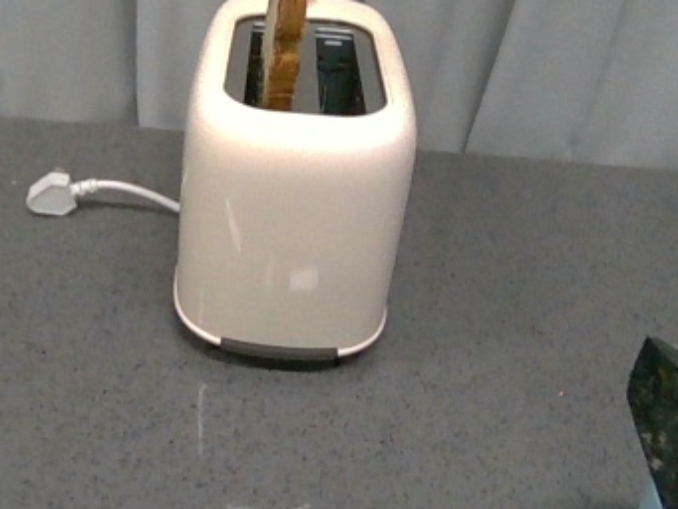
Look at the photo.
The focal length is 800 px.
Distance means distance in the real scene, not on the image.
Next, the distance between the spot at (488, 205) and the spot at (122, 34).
350 millimetres

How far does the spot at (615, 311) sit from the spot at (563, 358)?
75 millimetres

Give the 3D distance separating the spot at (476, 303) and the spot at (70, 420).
289 millimetres

